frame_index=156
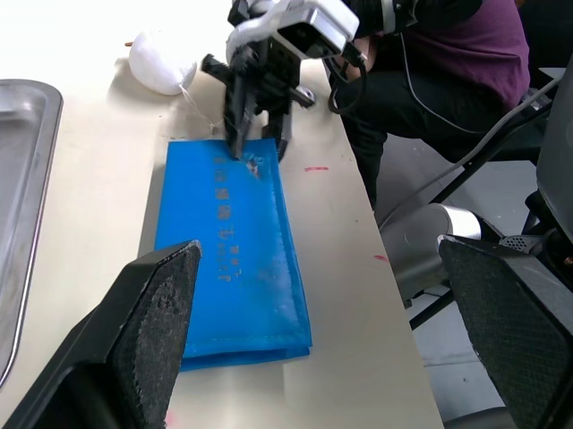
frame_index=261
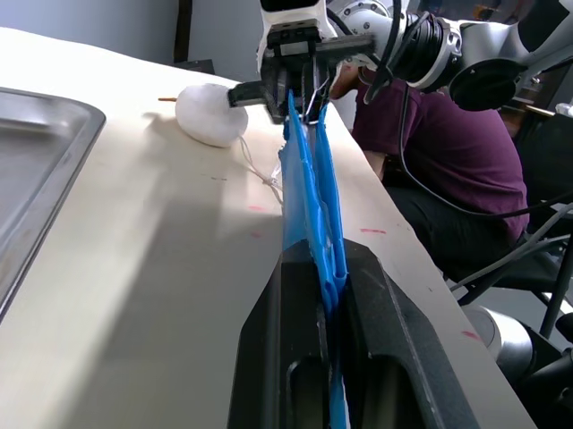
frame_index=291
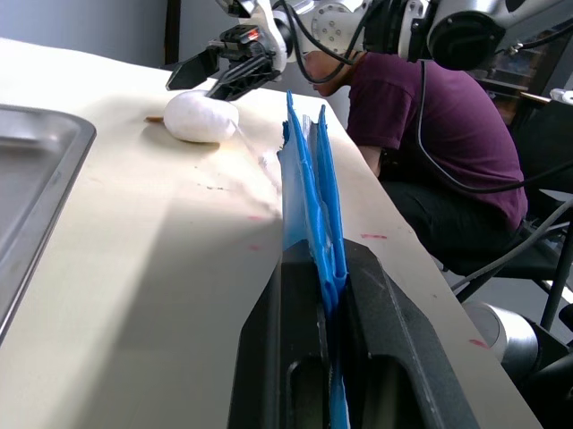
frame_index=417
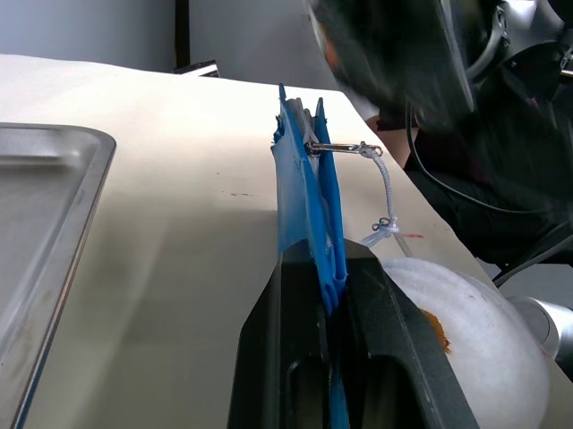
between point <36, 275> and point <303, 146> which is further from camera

Point <36, 275>

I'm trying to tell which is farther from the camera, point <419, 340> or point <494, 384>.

Point <494, 384>

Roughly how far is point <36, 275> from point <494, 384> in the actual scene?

~8 in

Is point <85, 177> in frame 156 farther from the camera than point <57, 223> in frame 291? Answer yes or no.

Yes

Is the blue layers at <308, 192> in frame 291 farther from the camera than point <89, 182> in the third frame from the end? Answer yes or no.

No

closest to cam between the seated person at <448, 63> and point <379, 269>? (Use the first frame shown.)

Point <379, 269>

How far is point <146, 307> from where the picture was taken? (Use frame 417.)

~6 in

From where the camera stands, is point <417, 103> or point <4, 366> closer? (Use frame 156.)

Point <4, 366>

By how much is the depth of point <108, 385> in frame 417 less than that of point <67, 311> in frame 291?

1 in

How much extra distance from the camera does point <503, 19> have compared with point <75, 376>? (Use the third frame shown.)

~6 in

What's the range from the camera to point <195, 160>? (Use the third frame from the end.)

~12 in

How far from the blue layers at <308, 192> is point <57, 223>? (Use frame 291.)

~7 in

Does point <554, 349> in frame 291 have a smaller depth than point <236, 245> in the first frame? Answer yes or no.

No

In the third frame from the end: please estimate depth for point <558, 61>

~12 in

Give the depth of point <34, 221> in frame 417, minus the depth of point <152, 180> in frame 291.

-2 in

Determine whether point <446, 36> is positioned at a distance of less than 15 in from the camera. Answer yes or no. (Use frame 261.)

Yes

